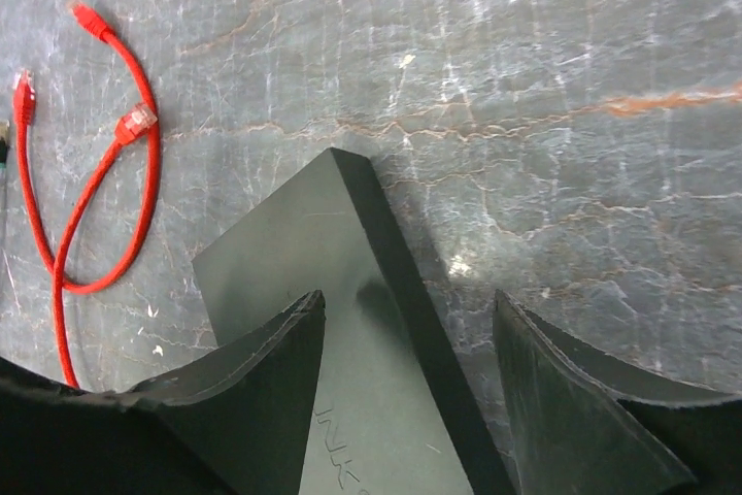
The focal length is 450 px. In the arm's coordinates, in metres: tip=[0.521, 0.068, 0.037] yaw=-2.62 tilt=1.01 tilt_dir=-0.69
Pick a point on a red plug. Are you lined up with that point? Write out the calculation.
Red plug: at (136, 123)
Going straight down, the gripper lands at: (442, 295)
Error right in the picture ≈ -0.186 m
Error up in the picture ≈ 0.092 m
Picture right, in the arm's axes = (cos(yaw), sin(yaw)) = (cos(-2.62), sin(-2.62)) = (-0.867, -0.498)
Picture up, in the arm's axes = (-sin(yaw), cos(yaw)) = (0.498, -0.867)
Move = error right × picture right + error up × picture up = -0.186 × (-0.867, -0.498) + 0.092 × (0.498, -0.867) = (0.207, 0.013) m
Target = tip + move = (0.521, 0.068) + (0.207, 0.013) = (0.728, 0.081) m
Length of the move = √(0.207² + 0.013²) = 0.207 m
Lined up (within 0.02 m)? 0.207 ≥ 0.02, so no
